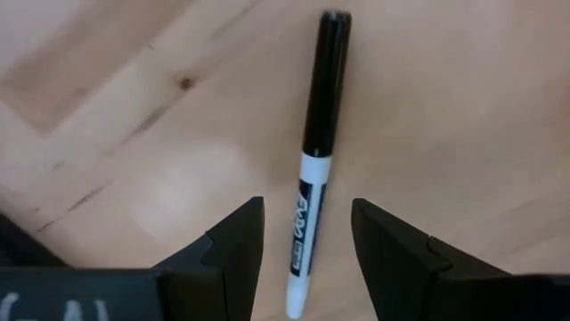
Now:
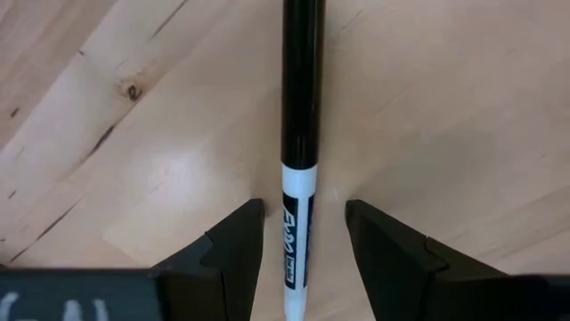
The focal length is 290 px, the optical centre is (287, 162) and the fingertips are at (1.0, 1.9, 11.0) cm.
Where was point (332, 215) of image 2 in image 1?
[340, 209]
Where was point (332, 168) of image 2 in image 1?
[344, 166]
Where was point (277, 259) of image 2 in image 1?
[285, 246]
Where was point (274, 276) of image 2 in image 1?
[280, 264]
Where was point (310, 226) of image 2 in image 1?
[320, 213]
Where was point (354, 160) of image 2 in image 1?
[366, 159]
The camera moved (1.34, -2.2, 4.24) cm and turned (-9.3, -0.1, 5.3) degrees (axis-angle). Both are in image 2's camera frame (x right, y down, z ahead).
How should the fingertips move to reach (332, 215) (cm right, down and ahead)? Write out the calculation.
In image 1: (340, 209)
Lens distortion: small
Without the rotation = (340, 209) rotated by (9.3, 0.1, -5.3) degrees = (342, 157)
Shift in y = 157 − 215 = -58 px
Pixels from centre = 157 − 162 = -5 px
Depth = (focal length × move down − pixels from centre × move ahead) ÷ shift = (290 × (-2.2) − (-5) × 4.24) ÷ (-58) = (-638 − (-21.2)) ÷ (-58) = -616.8 ÷ (-58) = 10.6 cm
Right of the camera = (x − centre x) × depth ÷ focal length = (332 − 287) × 10.6 ÷ 290 = 1.6 cm
Down from the camera = (y − centre y) × depth ÷ focal length = (215 − 162) × 10.6 ÷ 290 = 1.9 cm
Offset = (right, down, depth) − fingertips = (1.6, 1.9, 10.6) − (1.0, 1.9, 11.0) = (0.6, 0.0, -0.4) cm
If I closed now, would that point be between the fingertips? yes
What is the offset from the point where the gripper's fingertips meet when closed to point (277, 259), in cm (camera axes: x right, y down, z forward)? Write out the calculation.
In image 1: (285, 246)
Lens distortion: small
Without the rotation = (285, 246) rotated by (9.3, 0.1, -5.3) degrees = (291, 197)
Shift in y = 197 − 259 = -62 px
Pixels from centre = 197 − 162 = 35 px
Depth = (focal length × move down − pixels from centre × move ahead) ÷ shift = (290 × (-2.2) − 35 × 4.24) ÷ (-62) = (-638 − 148.4) ÷ (-62) = -786.4 ÷ (-62) = 12.7 cm
Right of the camera = (x − centre x) × depth ÷ focal length = (277 − 287) × 12.7 ÷ 290 = -0.4 cm
Down from the camera = (y − centre y) × depth ÷ focal length = (259 − 162) × 12.7 ÷ 290 = 4.2 cm
Offset = (right, down, depth) − fingertips = (-0.4, 4.2, 12.7) − (1.0, 1.9, 11.0) = (-1.4, 2.3, 1.7) cm
If I closed now, would that point be between the fingertips? no
